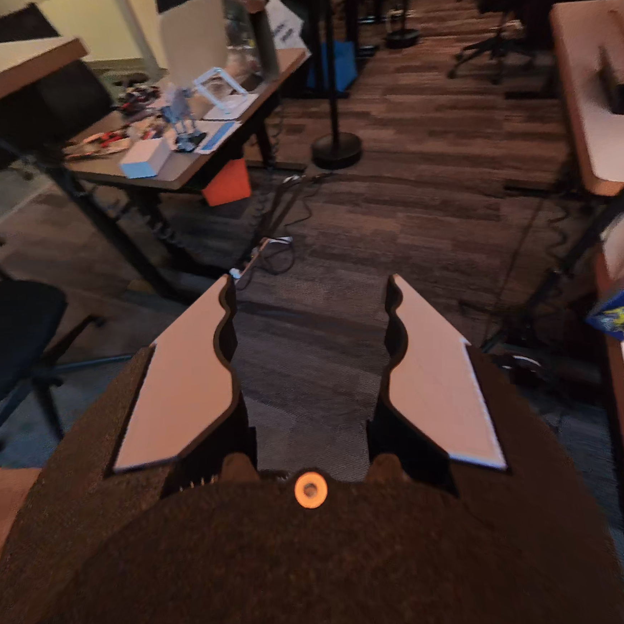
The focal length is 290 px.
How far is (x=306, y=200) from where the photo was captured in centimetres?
185.3

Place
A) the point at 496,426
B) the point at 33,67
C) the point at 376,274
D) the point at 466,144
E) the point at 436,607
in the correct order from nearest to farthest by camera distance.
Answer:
1. the point at 436,607
2. the point at 496,426
3. the point at 33,67
4. the point at 376,274
5. the point at 466,144

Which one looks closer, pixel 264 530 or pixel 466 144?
pixel 264 530

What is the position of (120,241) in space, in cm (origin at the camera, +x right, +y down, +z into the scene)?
(-80.0, -30.1, 120.2)

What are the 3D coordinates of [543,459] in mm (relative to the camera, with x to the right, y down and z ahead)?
(48, 30, 61)

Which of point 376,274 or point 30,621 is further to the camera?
point 376,274

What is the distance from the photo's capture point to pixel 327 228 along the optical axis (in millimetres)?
1686

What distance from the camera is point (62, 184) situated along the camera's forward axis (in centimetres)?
99.5

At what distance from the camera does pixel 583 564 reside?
0.05 meters

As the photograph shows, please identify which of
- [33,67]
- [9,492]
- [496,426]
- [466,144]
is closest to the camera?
[496,426]

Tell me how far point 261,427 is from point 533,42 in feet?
12.80

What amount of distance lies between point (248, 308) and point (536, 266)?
138.3cm

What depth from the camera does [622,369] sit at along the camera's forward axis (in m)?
0.43

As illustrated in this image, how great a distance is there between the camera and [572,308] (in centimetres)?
117.4

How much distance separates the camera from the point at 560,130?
1.88 metres

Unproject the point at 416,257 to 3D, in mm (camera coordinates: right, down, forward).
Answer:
(536, -288, 1475)

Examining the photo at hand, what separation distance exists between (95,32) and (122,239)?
3.25 m

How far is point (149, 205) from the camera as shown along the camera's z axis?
1.25 meters

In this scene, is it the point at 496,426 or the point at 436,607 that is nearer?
the point at 436,607

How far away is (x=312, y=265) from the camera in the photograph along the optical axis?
154.5cm

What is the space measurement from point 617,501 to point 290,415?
1032 mm

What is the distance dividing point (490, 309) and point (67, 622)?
57.54 inches

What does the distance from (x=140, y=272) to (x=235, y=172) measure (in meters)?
0.86
